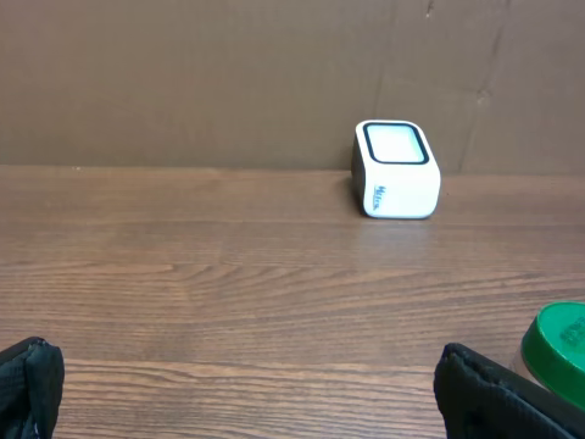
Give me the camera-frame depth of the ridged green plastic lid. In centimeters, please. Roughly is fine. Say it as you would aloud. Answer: twenty-one centimetres
